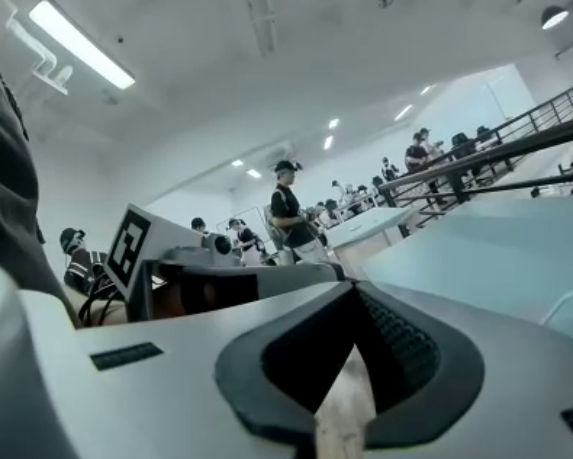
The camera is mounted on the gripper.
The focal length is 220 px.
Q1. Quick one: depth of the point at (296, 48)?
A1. Close to 257 cm.

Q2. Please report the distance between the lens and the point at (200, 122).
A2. The camera is 295 cm from the point at (200, 122).

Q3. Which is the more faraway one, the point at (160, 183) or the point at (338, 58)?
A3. The point at (160, 183), I'd say.

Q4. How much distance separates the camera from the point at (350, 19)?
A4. The camera is 228 cm from the point at (350, 19).

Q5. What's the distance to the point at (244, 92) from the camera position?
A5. 282 cm.

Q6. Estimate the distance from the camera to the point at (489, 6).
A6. About 156 cm from the camera.

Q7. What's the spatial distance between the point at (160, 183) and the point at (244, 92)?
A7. Best guess: 180 cm.

